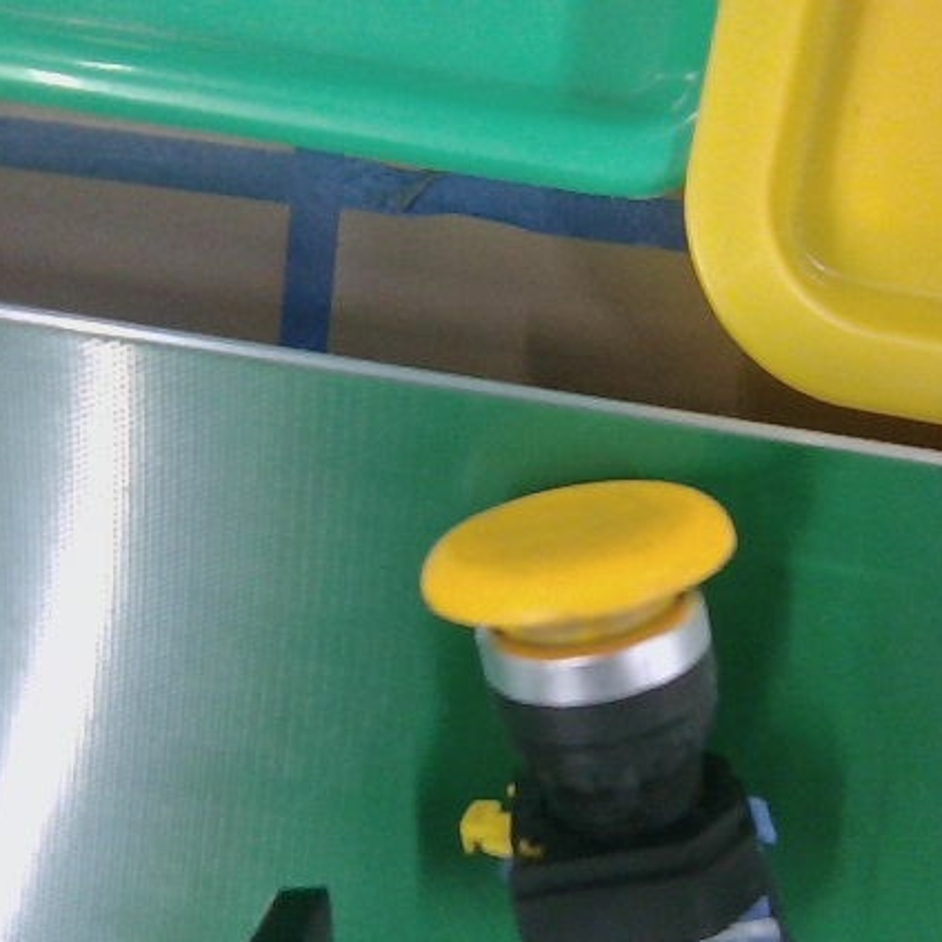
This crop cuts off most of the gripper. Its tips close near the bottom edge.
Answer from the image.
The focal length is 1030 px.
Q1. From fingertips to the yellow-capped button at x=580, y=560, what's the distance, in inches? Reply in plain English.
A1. About 2.5 in straight-line.

